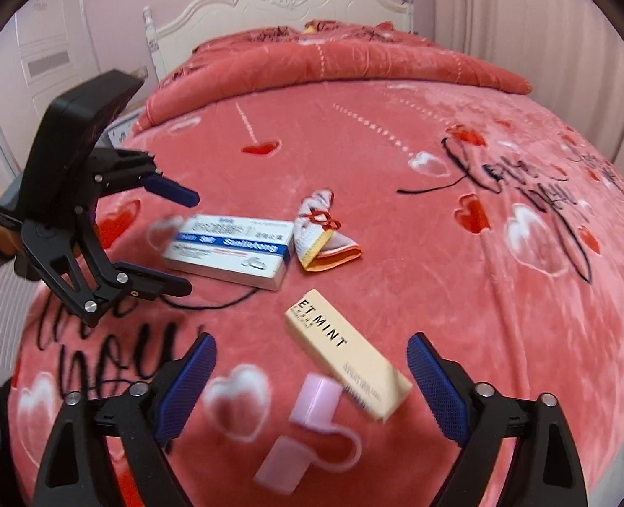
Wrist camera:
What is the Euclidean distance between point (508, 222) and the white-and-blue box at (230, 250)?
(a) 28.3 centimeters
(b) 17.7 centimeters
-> a
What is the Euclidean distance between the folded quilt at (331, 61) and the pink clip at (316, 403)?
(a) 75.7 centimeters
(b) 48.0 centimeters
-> a
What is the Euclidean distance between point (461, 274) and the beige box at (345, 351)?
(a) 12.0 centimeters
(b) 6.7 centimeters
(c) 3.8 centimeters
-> a
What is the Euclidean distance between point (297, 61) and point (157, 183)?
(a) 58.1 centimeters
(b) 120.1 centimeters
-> a
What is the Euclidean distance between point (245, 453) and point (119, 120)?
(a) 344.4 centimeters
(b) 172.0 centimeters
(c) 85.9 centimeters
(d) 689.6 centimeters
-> b
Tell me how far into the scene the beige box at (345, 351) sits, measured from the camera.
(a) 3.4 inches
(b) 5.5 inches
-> b
